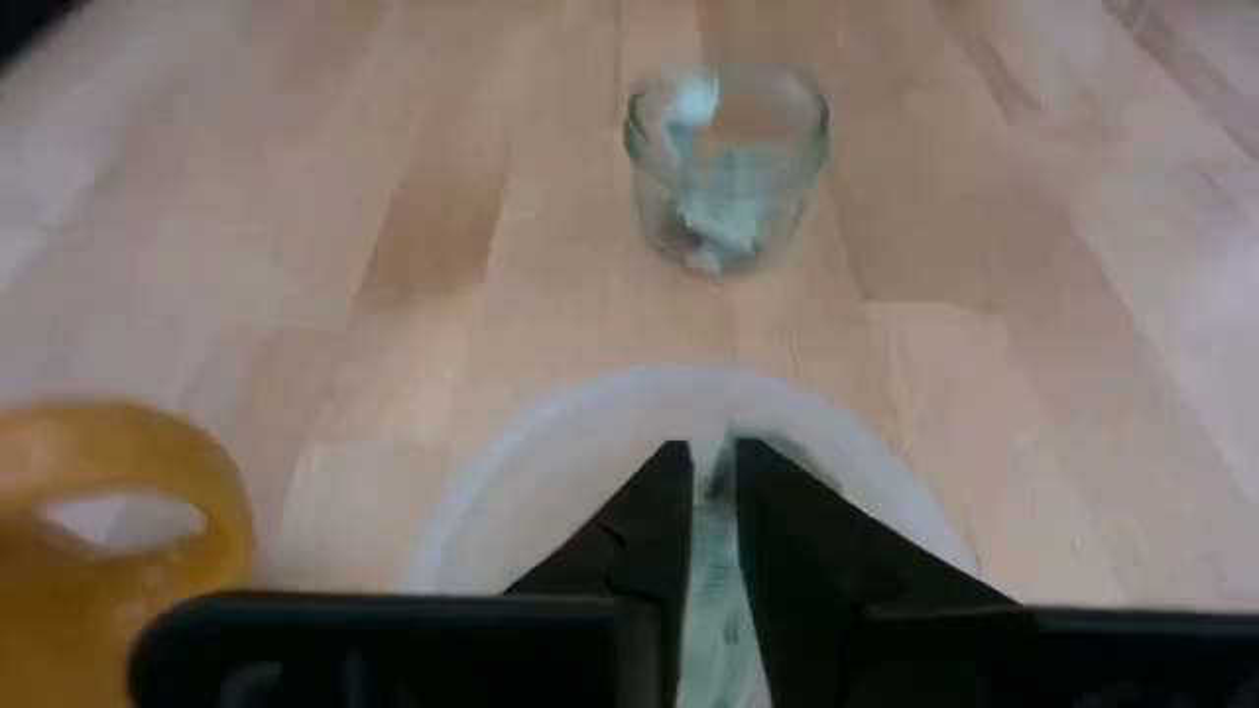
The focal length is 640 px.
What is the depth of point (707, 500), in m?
0.16
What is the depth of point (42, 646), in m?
0.12
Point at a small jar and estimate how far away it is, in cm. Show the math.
Position in the image: (728, 124)
Edge pixels: (726, 65), (726, 270)
Span in pixels = 270 - 65 = 205 px
Physical span ≈ 7.8 cm
Depth = focal length · physical span / span in pixels = 640 · 7.8 / 205 = 24.4 cm
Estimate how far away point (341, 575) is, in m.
0.17
